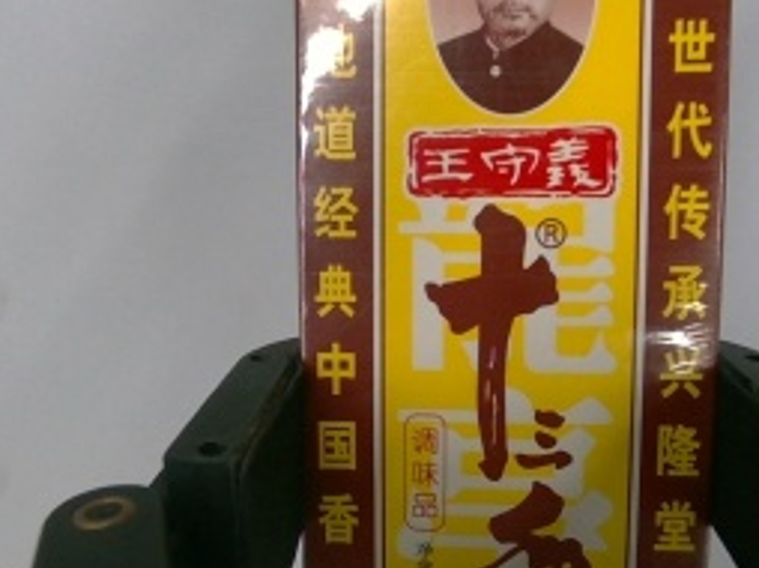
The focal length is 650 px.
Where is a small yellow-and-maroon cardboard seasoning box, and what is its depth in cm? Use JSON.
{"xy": [512, 109], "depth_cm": 8.1}
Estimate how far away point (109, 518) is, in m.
0.06
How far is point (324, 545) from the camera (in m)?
0.09
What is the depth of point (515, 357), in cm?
8.5
